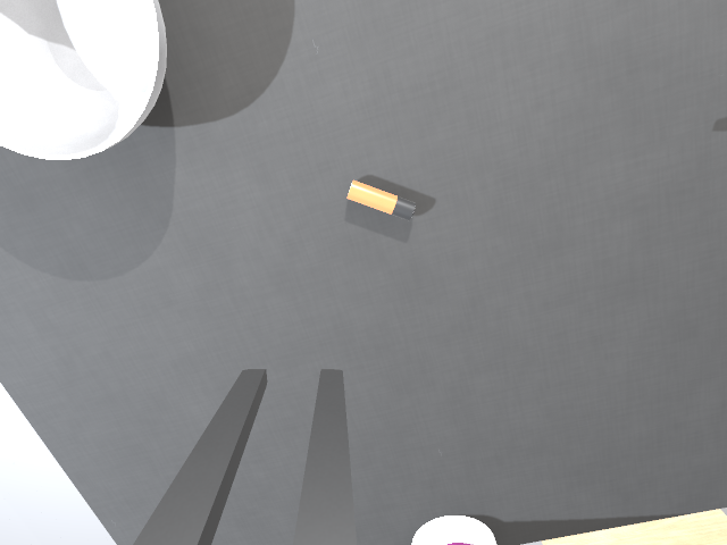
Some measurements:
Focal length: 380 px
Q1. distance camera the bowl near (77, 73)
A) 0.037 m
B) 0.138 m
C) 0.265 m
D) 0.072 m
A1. C) 0.265 m

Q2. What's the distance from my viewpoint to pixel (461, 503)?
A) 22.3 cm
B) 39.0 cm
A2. B) 39.0 cm

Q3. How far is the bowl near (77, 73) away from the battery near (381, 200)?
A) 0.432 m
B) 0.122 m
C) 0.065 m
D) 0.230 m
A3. D) 0.230 m

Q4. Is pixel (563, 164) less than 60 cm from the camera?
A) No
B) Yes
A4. B) Yes

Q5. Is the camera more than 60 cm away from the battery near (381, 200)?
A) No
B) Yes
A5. A) No

